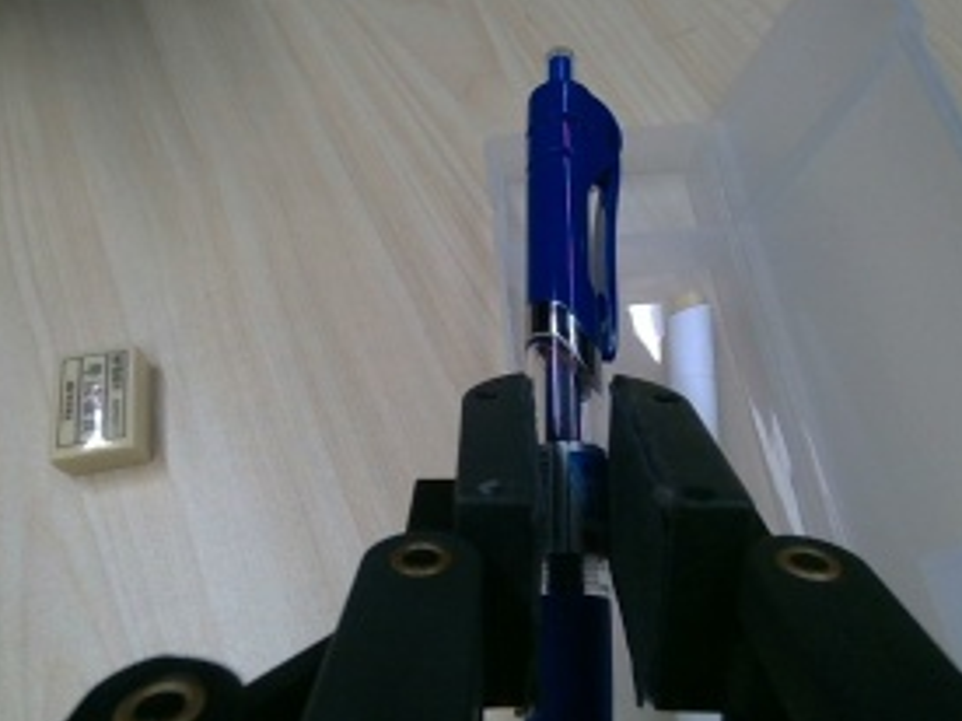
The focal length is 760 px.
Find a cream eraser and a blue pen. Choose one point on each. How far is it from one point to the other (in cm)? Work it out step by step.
Cream eraser: pixel (103, 407), depth ≈ 20.4 cm
Blue pen: pixel (571, 124), depth ≈ 10.8 cm
Difference across the image ≈ 12.4 cm
Depth difference = 20.4 − 10.8 = 9.6 cm
Distance = √(difference across the image² + depth difference²) = √(12.4² + 9.6²) = 15.7 cm
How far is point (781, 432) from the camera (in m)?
0.21
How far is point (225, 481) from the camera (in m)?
0.21
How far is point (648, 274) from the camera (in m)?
0.24
